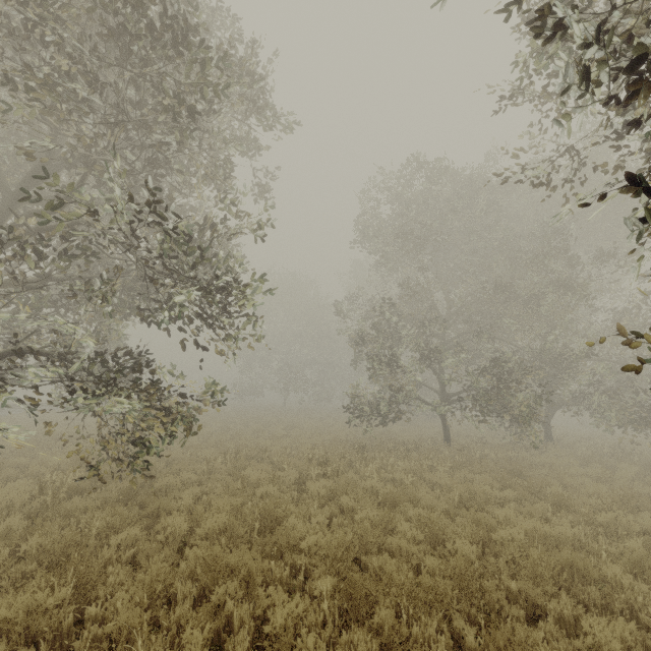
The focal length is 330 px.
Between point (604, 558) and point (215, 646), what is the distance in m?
6.41

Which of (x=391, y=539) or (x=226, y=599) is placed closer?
(x=226, y=599)

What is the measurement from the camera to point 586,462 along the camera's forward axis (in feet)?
43.4

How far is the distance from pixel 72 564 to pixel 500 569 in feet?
20.7

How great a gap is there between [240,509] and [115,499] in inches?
117

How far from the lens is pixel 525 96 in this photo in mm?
5730

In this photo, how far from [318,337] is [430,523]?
3012 centimetres

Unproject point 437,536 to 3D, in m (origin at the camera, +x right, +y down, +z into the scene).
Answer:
(2.18, 4.10, 6.32)

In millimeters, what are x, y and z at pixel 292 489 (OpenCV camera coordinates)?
(-915, 4546, 9008)

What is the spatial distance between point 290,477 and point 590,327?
658 inches

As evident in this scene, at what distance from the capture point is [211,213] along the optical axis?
6.89 meters

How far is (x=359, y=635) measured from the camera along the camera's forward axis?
362cm

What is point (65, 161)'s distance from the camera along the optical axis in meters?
7.27

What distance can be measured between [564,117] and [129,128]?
6965 millimetres

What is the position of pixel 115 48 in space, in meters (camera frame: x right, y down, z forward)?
(-3.53, -4.65, 5.46)

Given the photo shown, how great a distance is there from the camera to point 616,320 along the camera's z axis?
15242mm

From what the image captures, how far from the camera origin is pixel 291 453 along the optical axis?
1452cm

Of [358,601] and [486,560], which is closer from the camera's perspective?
[358,601]

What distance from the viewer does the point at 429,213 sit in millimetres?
15477

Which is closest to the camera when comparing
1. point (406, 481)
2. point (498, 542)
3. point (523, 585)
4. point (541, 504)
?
point (523, 585)

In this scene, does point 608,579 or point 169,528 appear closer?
point 608,579

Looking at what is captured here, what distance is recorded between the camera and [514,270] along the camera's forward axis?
1520cm

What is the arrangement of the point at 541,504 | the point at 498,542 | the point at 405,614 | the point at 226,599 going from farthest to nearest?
1. the point at 541,504
2. the point at 498,542
3. the point at 226,599
4. the point at 405,614
